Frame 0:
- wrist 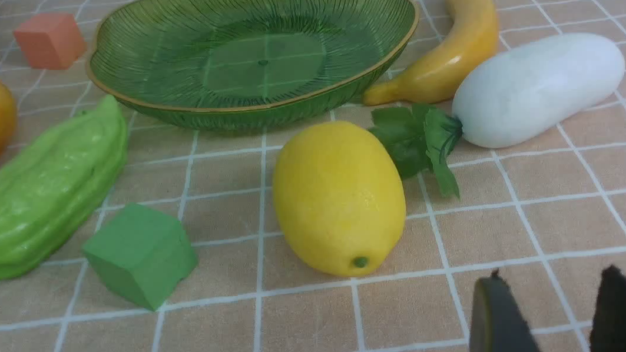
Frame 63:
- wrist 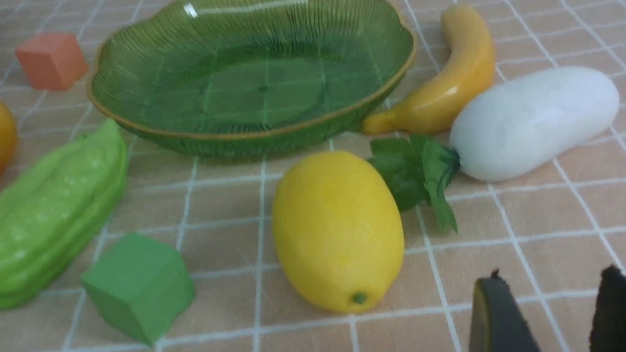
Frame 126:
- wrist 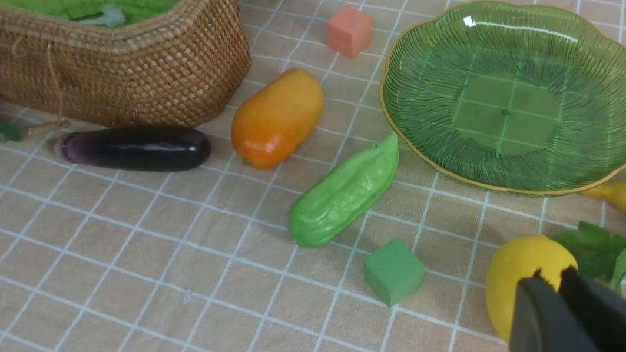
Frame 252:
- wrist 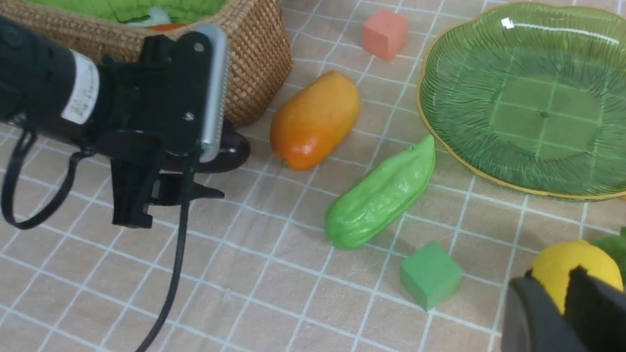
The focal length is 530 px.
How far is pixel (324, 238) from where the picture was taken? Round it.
roughly 47 cm
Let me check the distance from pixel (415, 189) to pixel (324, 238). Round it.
roughly 9 cm
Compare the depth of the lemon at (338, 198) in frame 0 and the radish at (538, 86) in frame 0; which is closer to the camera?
the lemon
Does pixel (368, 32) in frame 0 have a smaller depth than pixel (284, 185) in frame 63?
no
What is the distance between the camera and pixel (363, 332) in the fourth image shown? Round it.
roughly 42 cm
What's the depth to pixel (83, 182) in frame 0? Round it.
roughly 31 cm
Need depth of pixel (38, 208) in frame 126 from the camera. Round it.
roughly 51 cm
